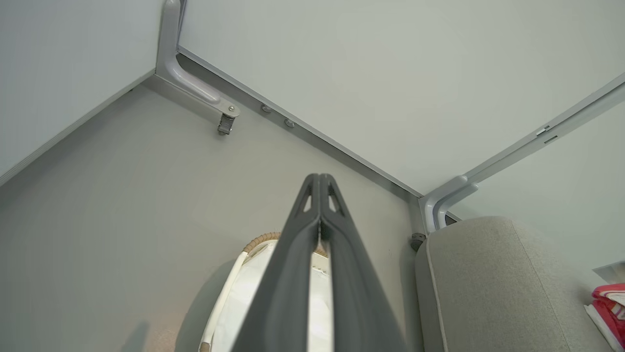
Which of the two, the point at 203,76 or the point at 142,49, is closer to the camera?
the point at 142,49

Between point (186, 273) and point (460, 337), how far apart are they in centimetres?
56.5

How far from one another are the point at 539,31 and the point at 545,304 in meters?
0.558

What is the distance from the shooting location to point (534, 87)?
22.46 inches

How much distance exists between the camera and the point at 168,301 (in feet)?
1.282

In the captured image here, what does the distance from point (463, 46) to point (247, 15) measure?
506 millimetres

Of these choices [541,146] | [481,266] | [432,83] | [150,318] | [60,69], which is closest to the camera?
[60,69]

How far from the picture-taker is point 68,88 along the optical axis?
33.2cm

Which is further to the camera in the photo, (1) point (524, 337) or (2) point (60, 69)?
(1) point (524, 337)

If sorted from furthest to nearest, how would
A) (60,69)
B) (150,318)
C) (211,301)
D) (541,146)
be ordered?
(541,146) → (211,301) → (150,318) → (60,69)

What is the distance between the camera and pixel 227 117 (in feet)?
2.002

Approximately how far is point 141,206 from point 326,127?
51.6 centimetres

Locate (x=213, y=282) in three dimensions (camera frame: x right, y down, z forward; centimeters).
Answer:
(-18.9, 21.7, 44.4)

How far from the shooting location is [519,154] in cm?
71.2

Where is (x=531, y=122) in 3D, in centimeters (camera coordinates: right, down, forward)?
(59.8, -12.4, 63.4)

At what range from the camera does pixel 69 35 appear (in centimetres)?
28.9

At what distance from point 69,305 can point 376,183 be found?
2.793 feet

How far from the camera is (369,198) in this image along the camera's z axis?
2.762 ft

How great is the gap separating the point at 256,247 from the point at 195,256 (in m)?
0.166

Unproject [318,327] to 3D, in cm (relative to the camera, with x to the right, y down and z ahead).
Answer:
(0.9, 29.3, 43.1)

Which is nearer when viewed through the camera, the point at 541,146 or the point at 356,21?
the point at 356,21

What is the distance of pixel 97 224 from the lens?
396 millimetres

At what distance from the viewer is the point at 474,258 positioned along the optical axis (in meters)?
0.536
